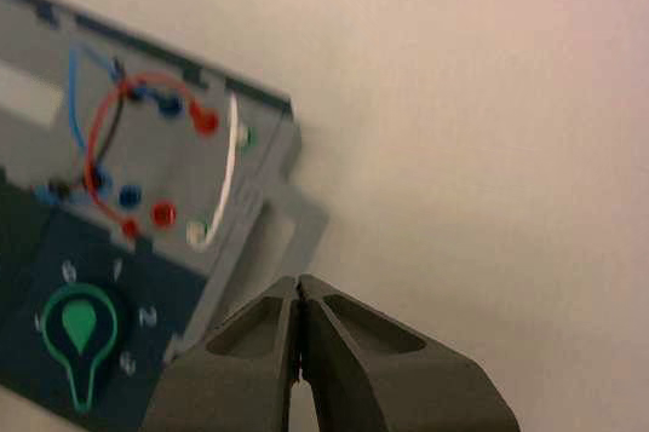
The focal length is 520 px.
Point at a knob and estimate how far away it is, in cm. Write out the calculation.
Location: (78, 318)
Endpoints: (41, 332), (106, 356)
Apparent size = sqrt((106 - 41)**2 + (356 - 332)**2) = 69 px
Physical size ~ 3.7 cm
Distance from the camera = focal length * physical size / apparent size = 520 * 3.7 / 69 = 27.9 cm
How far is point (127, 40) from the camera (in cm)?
29.7
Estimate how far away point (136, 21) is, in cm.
38.6
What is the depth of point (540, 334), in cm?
34.3
